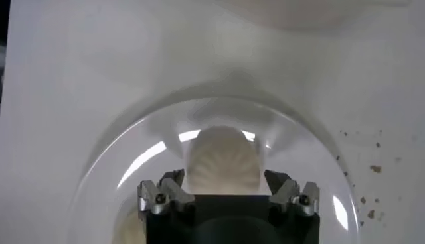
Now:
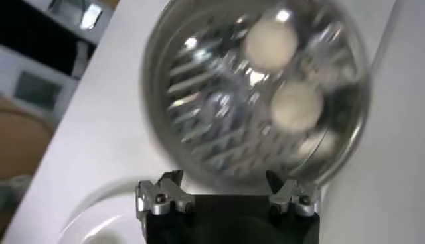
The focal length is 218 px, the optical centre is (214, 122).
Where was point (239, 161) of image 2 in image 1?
out of view
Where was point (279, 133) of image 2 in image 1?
out of view
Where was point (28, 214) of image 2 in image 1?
[12, 202]
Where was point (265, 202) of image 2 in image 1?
on the gripper
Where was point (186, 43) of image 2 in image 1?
out of view
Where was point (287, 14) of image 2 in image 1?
out of view
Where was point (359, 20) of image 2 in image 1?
out of view
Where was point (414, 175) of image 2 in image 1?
out of view
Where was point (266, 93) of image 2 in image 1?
out of view
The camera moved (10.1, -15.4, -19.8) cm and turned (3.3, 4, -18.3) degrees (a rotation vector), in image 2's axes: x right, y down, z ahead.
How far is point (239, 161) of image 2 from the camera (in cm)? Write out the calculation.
In image 1: out of view, so can't triangulate
Depth by eye: about 33.3 cm
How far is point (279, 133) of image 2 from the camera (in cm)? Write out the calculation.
In image 1: out of view, so can't triangulate
Depth by eye: about 34.2 cm
